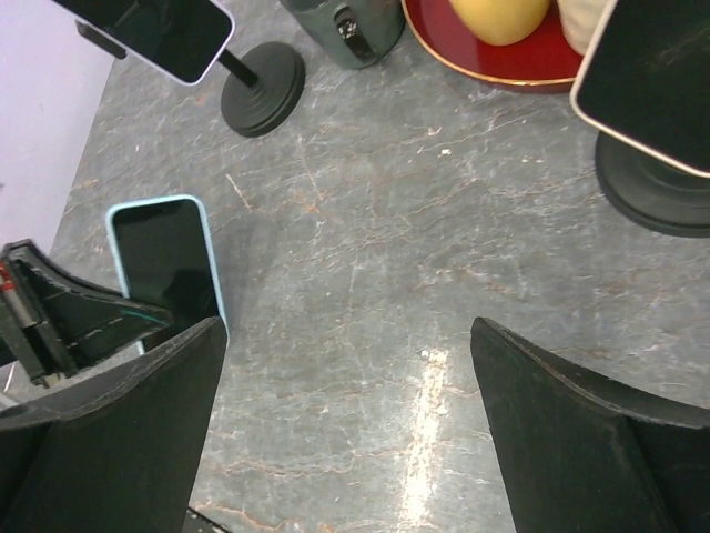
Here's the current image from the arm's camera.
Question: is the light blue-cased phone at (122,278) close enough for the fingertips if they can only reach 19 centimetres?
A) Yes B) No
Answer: B

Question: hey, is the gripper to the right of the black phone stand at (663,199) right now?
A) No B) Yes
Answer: A

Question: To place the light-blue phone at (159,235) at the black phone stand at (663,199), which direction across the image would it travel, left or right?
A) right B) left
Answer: A

